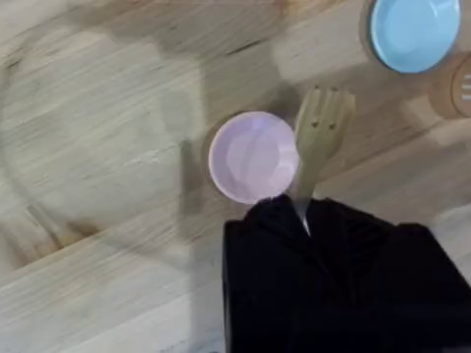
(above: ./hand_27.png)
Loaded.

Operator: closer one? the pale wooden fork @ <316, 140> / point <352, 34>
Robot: pale wooden fork @ <316, 140>
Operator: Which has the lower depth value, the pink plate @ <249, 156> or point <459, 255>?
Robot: pink plate @ <249, 156>
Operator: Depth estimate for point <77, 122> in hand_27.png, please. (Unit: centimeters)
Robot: 27.7
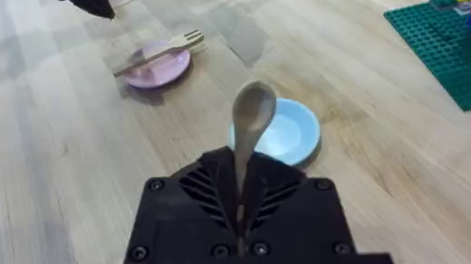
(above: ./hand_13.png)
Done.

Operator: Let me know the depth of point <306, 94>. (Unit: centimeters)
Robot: 33.1
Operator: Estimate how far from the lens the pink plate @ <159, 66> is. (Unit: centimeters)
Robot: 38.7
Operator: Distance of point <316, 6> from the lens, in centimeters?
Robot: 42.5
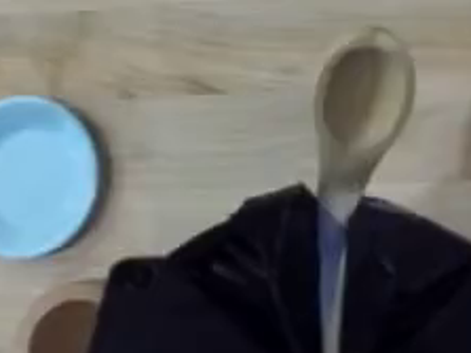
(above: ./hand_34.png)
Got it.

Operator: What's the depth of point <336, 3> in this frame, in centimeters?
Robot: 35.7
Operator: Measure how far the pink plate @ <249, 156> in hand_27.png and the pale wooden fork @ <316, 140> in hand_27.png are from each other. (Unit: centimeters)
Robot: 12.2
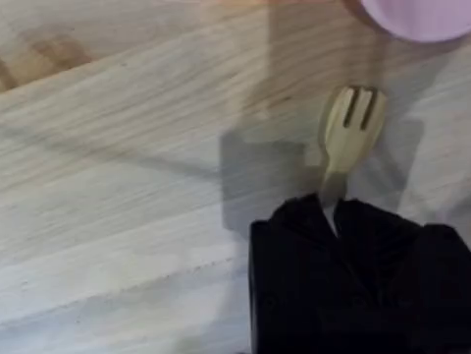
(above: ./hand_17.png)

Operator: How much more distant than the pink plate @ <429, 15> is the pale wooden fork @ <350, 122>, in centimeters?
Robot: 4.6
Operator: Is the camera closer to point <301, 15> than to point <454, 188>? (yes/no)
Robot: Yes.
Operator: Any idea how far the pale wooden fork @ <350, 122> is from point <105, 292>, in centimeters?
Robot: 18.7
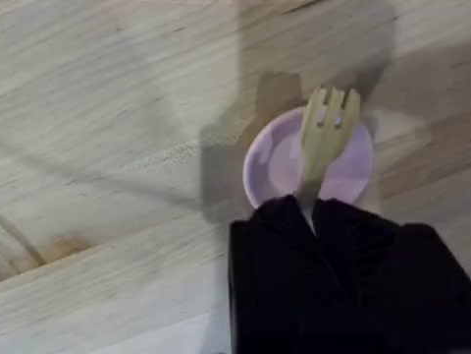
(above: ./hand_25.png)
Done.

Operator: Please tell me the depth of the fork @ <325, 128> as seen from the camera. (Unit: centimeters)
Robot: 18.7
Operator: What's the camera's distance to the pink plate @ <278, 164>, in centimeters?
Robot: 21.7
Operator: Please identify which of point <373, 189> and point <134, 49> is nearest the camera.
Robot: point <134, 49>
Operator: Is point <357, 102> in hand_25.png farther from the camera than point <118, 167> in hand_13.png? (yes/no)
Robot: No.
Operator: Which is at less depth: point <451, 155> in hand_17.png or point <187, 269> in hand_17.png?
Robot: point <451, 155> in hand_17.png
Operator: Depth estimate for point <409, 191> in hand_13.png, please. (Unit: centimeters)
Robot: 25.2
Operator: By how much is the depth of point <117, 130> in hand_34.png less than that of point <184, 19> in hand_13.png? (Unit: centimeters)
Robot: 6.7
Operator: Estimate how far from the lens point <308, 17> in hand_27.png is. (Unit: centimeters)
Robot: 29.5
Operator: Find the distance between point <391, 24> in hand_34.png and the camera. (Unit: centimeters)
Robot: 34.8
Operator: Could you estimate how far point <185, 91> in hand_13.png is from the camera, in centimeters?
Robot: 36.2
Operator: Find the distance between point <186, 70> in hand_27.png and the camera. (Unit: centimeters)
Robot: 28.5
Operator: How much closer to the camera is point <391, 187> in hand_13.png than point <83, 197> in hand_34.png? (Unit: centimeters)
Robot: 12.5
